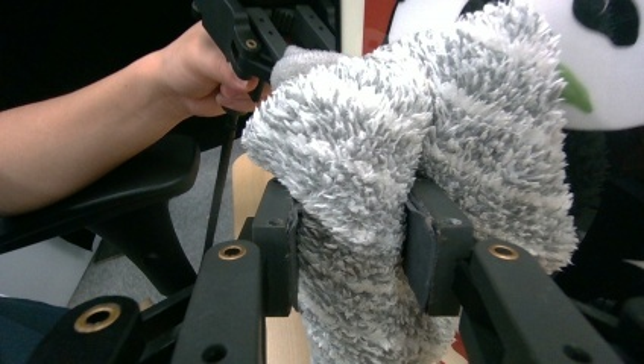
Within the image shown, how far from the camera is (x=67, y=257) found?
1253 mm

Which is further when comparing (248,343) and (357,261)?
(357,261)

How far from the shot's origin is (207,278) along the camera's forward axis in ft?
0.20

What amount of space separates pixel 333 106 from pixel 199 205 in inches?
57.26

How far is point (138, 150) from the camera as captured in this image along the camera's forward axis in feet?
1.03

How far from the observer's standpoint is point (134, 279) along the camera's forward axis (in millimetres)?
1217

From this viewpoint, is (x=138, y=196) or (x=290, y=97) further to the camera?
(x=138, y=196)

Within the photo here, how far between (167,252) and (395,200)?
422 mm

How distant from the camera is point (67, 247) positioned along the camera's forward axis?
4.109ft

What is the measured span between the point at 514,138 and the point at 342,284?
58mm

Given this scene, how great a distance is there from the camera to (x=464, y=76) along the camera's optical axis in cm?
8.2

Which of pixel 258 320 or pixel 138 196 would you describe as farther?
pixel 138 196

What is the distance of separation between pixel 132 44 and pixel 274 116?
3.746 feet

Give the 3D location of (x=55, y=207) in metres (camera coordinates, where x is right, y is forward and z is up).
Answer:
(-0.260, 0.321, -0.025)

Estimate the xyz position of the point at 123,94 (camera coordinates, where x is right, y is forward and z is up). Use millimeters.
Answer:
(-160, 267, 71)

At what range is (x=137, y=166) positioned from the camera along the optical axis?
33.1 centimetres

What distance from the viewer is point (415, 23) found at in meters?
0.12

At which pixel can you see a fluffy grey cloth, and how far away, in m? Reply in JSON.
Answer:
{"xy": [409, 137], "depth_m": 0.081}
